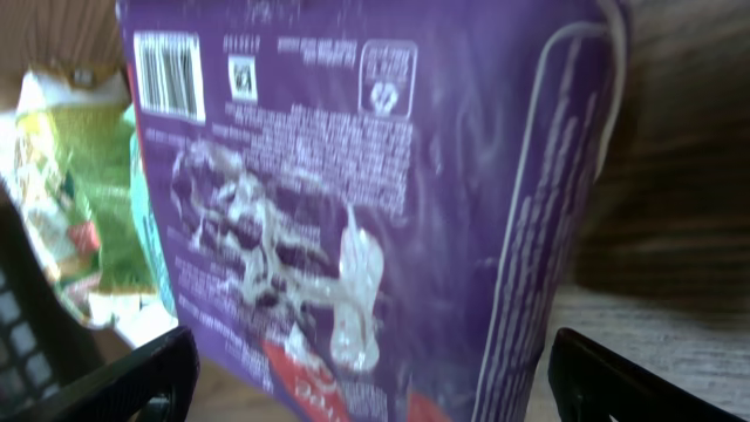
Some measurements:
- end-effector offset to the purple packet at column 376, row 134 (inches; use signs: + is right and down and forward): (+0, -2, +0)
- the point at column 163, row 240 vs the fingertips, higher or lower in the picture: higher
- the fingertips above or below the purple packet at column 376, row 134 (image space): below
